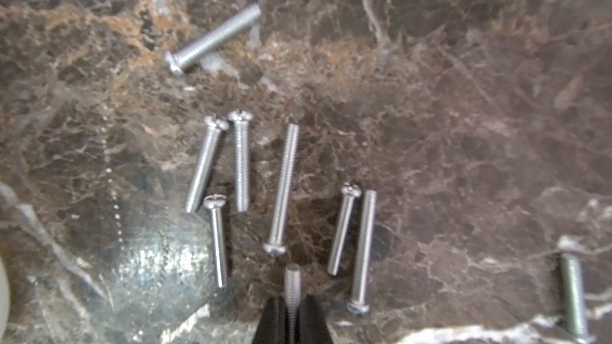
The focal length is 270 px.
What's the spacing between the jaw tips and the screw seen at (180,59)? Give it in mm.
The gap is 87mm.
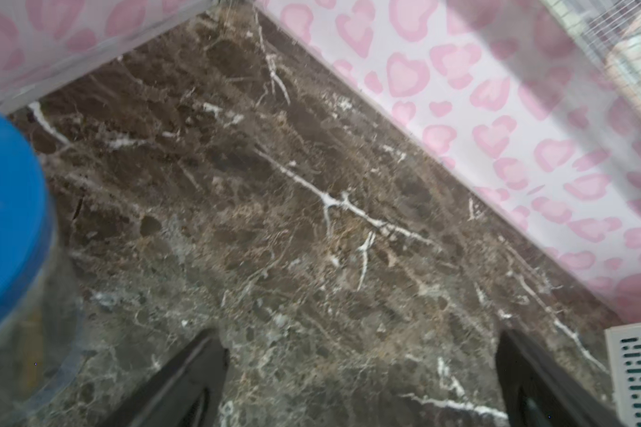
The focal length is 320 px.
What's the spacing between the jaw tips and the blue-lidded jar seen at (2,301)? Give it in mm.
The gap is 87mm.
